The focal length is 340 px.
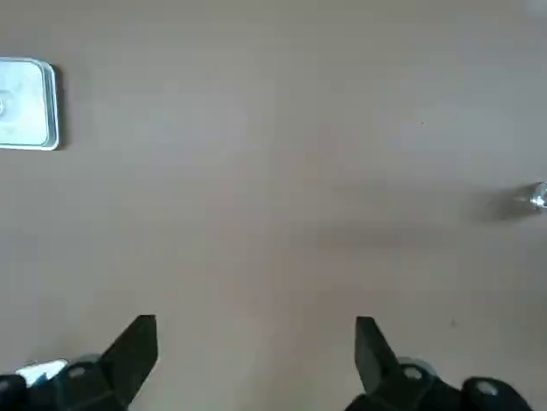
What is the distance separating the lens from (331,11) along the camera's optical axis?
582 millimetres

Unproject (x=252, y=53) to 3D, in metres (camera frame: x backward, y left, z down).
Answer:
(-0.594, 0.037, -0.264)

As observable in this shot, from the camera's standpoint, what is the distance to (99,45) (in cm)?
59.4

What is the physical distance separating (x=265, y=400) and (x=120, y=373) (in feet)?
2.233

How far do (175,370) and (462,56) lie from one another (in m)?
0.808

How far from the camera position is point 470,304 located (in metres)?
0.660

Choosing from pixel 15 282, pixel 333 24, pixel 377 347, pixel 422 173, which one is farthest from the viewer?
pixel 15 282

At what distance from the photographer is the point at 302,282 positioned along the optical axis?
656 millimetres

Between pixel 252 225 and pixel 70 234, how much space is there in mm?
349

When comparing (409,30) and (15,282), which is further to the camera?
(15,282)

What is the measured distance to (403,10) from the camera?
0.580 m

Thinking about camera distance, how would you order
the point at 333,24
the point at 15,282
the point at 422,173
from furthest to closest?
the point at 15,282 > the point at 422,173 > the point at 333,24

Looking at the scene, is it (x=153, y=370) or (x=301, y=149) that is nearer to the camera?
(x=301, y=149)

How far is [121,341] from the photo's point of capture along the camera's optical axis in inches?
4.63

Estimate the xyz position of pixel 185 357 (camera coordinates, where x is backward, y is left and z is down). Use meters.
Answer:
(-0.682, 0.178, 0.308)

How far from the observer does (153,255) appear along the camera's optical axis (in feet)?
2.134

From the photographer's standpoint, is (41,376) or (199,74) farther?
(41,376)

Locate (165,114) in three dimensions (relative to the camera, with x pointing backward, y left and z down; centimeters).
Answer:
(-61.0, 19.3, -16.2)

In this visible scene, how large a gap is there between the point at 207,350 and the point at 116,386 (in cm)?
61.7

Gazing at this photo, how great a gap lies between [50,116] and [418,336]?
81.2cm

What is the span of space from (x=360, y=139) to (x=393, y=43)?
0.567ft

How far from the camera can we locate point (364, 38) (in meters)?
0.588

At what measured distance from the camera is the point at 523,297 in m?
0.658
